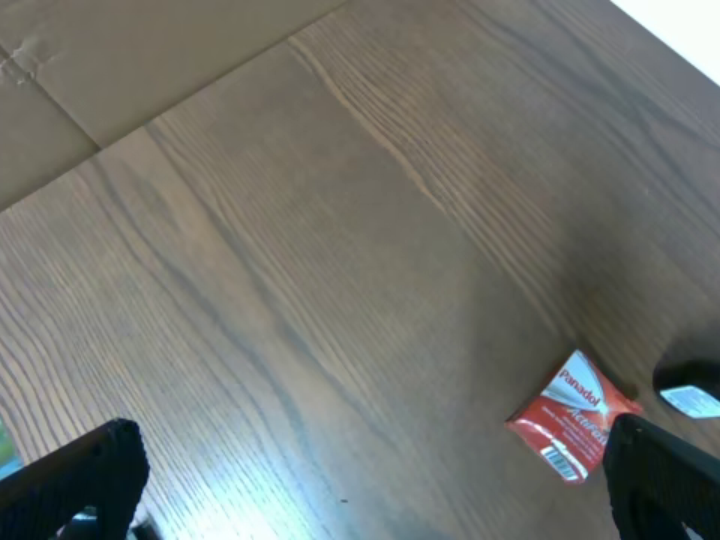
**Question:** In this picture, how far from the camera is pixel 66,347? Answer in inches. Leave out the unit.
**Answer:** 18.2

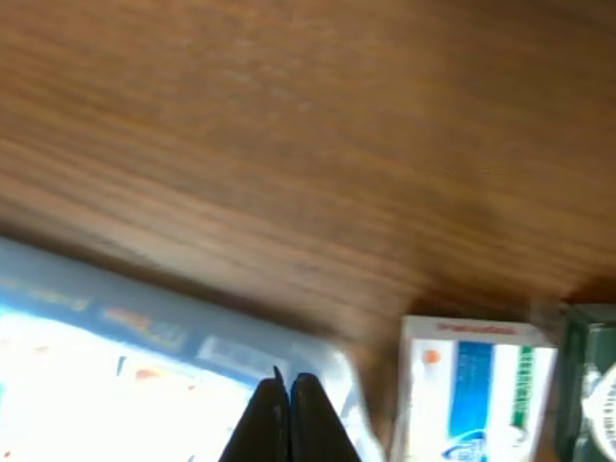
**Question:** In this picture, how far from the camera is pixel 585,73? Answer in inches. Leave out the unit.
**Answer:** 8.0

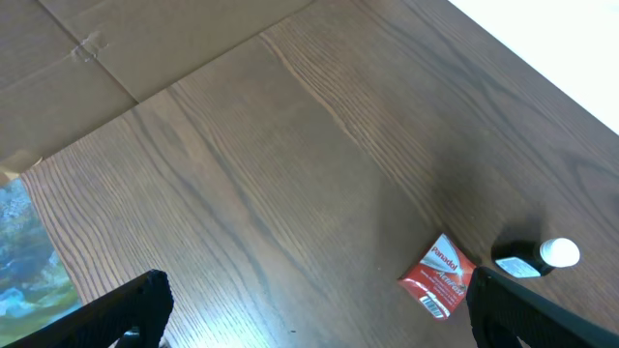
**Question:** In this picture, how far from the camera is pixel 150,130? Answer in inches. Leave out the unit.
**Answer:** 20.3

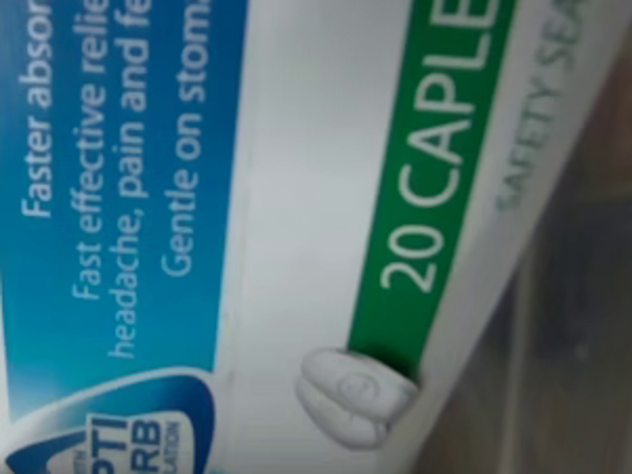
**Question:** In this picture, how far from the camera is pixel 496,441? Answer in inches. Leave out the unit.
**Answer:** 8.9

